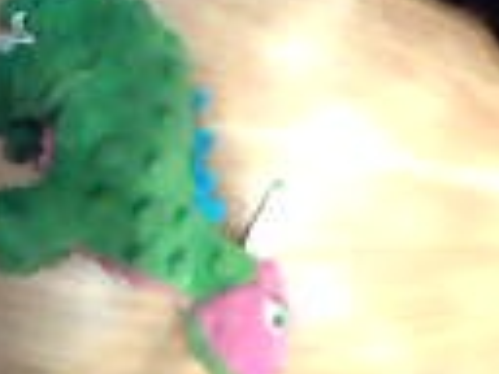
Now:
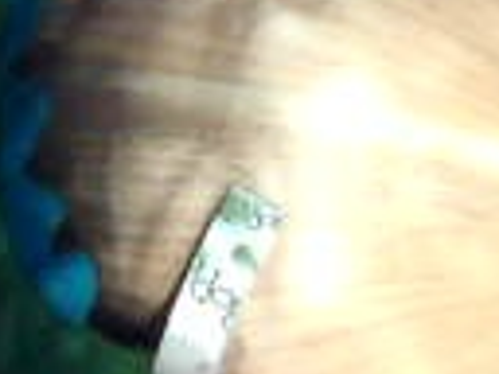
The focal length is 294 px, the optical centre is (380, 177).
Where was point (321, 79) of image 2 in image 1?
[324, 131]
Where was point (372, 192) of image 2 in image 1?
[347, 181]
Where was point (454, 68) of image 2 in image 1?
[387, 121]
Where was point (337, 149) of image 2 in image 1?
[331, 161]
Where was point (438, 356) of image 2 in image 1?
[392, 283]
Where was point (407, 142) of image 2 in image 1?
[363, 158]
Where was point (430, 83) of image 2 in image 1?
[374, 130]
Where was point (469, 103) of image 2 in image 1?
[396, 138]
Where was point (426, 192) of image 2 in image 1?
[375, 182]
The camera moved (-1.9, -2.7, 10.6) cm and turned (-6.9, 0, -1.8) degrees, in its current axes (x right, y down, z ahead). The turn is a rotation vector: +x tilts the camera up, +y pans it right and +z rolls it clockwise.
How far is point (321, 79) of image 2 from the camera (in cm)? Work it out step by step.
Same point in image 1: (324, 131)
Lens distortion: small
Without the rotation = (324, 131) rotated by (6.9, 0, 1.8) degrees = (325, 92)
Shift in y = 92 - 79 = 13 px
Pixels from centre = 92 - 177 = -85 px
Depth = (focal length * move down - pixels from centre * move ahead) / shift = (294 * (-2.7) - (-85) * 10.6) / 13 = (-793.8 - (-901)) / 13 = 107.2 / 13 = 8.2 cm
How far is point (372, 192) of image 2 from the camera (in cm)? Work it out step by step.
Same point in image 1: (347, 181)
Lens distortion: small
Without the rotation = (347, 181) rotated by (6.9, 0, 1.8) degrees = (347, 144)
Shift in y = 144 - 192 = -48 px
Pixels from centre = 144 - 177 = -33 px
Depth = (focal length * move down - pixels from centre * move ahead) / shift = (294 * (-2.7) - (-33) * 10.6) / (-48) = (-793.8 - (-349.8)) / (-48) = -444 / (-48) = 9.2 cm
